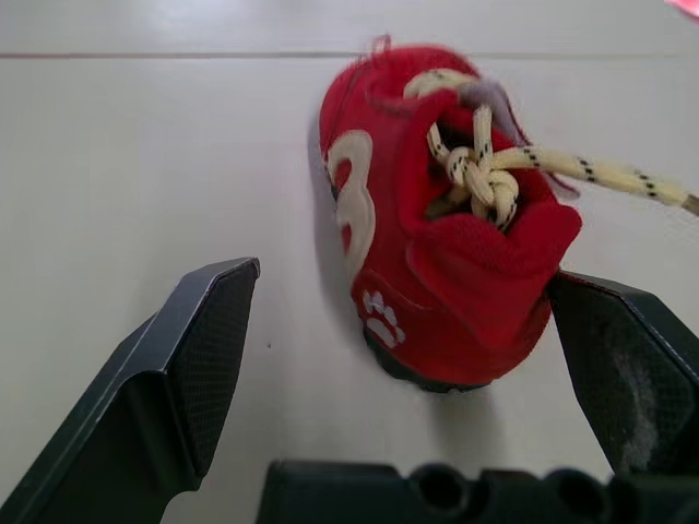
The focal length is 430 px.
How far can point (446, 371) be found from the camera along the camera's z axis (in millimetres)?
105

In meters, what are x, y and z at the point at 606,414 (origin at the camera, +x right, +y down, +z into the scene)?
(0.046, 0.028, 0.077)

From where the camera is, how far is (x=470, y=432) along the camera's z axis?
12.3 cm

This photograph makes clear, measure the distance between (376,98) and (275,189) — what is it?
57mm

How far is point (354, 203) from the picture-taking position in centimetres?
12.2

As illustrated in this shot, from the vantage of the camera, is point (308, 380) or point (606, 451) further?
point (308, 380)

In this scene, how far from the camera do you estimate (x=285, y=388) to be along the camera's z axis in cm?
12.5

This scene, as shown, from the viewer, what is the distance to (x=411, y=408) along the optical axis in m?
0.126

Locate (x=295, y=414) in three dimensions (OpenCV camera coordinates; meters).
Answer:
(-0.015, 0.044, 0.122)

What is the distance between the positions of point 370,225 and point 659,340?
65 mm

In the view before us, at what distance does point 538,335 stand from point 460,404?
0.038 metres

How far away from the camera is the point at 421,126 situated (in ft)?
0.340

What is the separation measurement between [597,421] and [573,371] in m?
0.011

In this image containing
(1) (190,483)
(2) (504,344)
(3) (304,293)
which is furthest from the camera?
(3) (304,293)

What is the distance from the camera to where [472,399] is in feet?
0.419

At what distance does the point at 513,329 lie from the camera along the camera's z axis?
0.097 metres

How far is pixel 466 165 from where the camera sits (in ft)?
0.324

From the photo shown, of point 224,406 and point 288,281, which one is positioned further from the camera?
point 288,281

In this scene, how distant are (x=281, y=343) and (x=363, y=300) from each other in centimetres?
3.4

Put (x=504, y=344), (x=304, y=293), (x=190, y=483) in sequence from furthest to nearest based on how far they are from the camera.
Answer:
(x=304, y=293), (x=504, y=344), (x=190, y=483)

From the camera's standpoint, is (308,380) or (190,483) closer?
(190,483)

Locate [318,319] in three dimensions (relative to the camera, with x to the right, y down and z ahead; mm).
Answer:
(-10, 19, 138)

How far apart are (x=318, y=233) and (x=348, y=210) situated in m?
0.036
